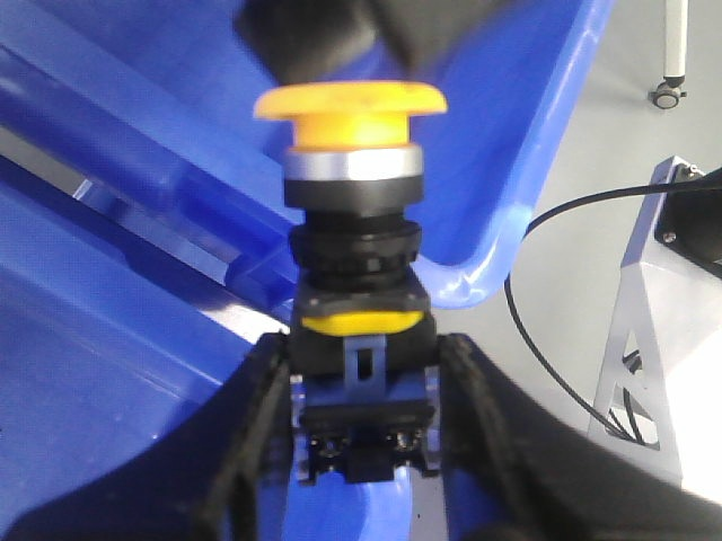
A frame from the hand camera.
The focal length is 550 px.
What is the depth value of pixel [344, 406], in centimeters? 10.9 cm
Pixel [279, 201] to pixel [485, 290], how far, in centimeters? 7.9 cm
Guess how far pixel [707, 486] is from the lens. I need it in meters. 0.402 m
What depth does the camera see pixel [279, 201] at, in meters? 0.179 m
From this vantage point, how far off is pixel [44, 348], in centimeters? 28.0 cm
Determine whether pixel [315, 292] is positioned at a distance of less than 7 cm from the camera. no
